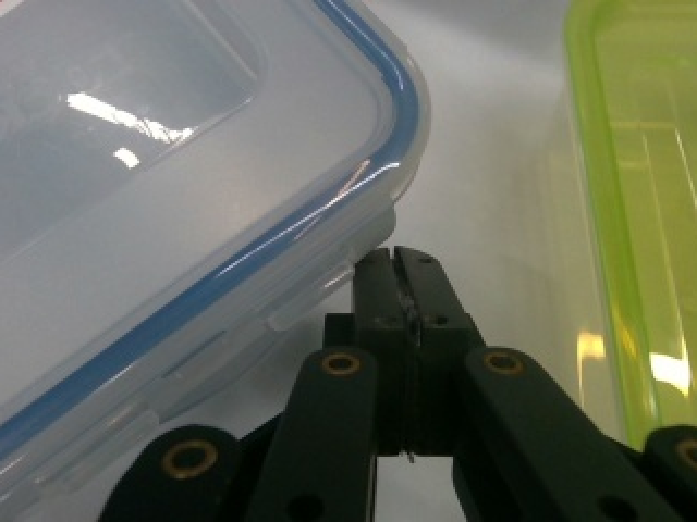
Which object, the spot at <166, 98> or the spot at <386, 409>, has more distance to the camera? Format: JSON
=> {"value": "spot at <166, 98>"}
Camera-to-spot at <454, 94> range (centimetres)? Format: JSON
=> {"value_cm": 16.5}
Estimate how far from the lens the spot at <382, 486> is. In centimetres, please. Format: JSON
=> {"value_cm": 13.2}
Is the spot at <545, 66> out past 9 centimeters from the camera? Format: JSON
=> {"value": true}
